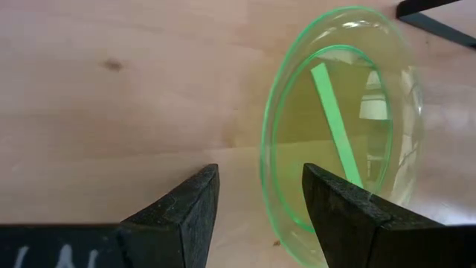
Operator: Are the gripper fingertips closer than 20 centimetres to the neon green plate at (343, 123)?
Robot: yes
